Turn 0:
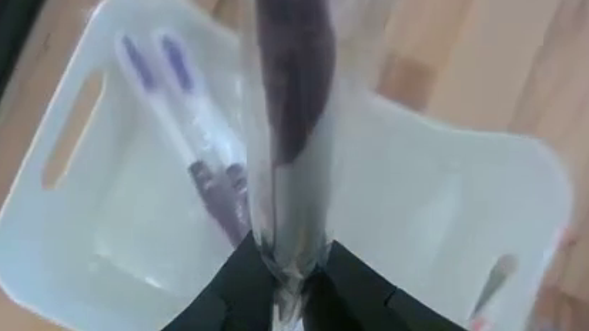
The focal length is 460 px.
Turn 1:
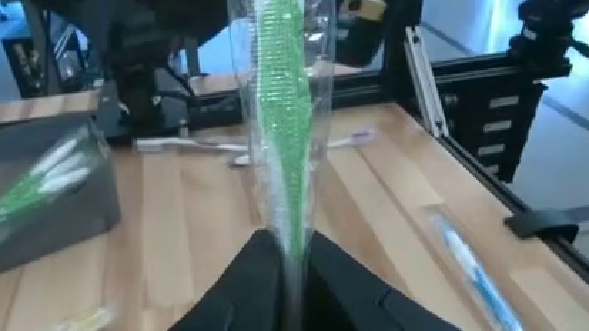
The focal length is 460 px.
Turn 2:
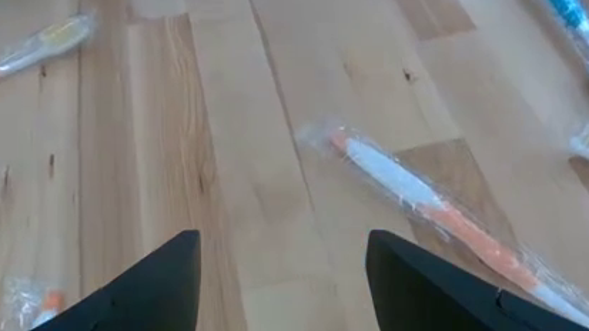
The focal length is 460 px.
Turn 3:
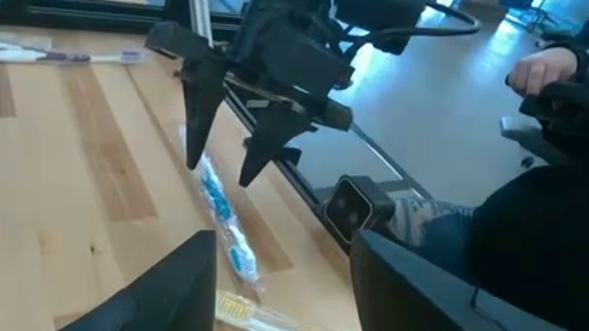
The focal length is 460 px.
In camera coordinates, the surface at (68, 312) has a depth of 26.6 centimeters.
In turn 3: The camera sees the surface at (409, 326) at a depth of 7.9 centimeters.
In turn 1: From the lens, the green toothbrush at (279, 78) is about 9.7 centimeters away.
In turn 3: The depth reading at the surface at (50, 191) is 34.1 centimeters.
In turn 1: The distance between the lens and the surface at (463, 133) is 73.4 centimeters.
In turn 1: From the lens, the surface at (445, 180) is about 52.2 centimeters away.
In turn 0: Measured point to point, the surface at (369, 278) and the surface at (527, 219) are 16.5 centimeters apart.
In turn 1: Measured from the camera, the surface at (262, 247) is 9.3 centimeters away.
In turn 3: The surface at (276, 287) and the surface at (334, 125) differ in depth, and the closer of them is the surface at (276, 287).
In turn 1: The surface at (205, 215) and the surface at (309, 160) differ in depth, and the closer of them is the surface at (309, 160).
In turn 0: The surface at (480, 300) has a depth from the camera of 24.7 centimeters.
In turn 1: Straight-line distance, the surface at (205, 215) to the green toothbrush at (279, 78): 39.5 centimeters.
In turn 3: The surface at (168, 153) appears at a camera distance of 43.1 centimeters.
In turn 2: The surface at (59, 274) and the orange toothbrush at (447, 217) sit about 19.3 centimeters from each other.
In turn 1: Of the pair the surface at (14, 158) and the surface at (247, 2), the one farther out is the surface at (14, 158).
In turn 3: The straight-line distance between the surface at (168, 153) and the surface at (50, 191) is 11.8 centimeters.
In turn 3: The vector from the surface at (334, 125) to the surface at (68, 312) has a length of 25.2 centimeters.
